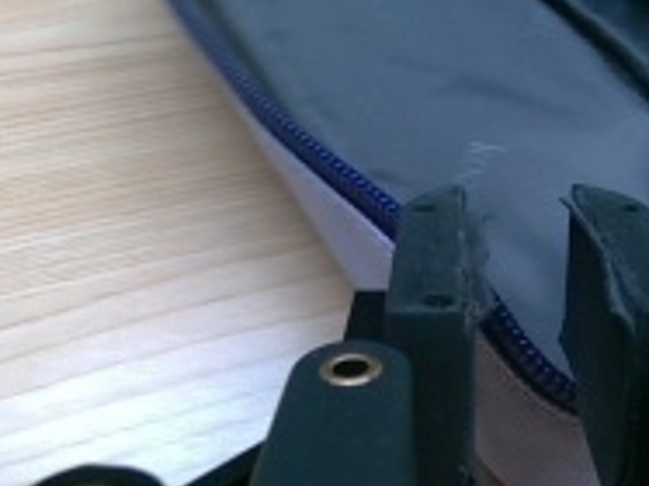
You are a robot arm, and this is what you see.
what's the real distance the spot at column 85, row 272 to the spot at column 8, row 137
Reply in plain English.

Roughly 51 millimetres.

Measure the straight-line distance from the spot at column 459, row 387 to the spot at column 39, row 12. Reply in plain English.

It's about 205 millimetres.

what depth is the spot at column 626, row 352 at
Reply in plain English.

Roughly 74 millimetres.

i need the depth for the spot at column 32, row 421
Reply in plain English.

Estimated at 158 millimetres.

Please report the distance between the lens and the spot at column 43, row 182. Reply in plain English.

Close to 196 millimetres.

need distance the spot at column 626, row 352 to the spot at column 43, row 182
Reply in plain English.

Somewhere around 158 millimetres.

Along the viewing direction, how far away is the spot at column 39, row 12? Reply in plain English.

237 millimetres, roughly.

